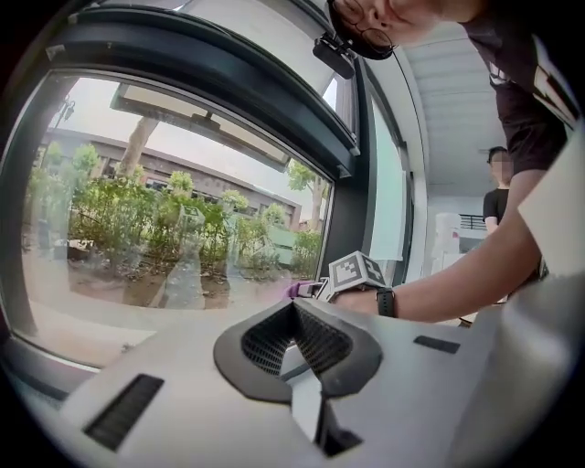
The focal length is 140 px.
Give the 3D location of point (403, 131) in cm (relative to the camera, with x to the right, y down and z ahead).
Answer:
(160.0, -144.4, 136.7)

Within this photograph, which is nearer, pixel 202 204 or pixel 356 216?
pixel 202 204

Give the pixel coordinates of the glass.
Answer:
(137, 211)

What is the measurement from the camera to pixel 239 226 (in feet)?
0.90

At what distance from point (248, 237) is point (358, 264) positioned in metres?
0.22

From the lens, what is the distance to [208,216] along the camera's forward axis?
237 millimetres

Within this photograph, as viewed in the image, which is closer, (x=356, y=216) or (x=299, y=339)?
(x=299, y=339)

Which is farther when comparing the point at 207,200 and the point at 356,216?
the point at 356,216

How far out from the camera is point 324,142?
0.28 meters

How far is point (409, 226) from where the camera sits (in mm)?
1559

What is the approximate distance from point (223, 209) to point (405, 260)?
82.41 inches

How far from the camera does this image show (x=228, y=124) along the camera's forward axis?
227 millimetres

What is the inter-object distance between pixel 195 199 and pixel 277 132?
21.7 centimetres

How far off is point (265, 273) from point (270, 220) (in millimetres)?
127

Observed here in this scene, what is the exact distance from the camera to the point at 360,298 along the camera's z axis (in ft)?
0.64

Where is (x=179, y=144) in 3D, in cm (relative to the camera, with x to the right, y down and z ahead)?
(-20.2, -16.0, 18.5)

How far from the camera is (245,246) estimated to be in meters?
0.29

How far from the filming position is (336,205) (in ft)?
1.35
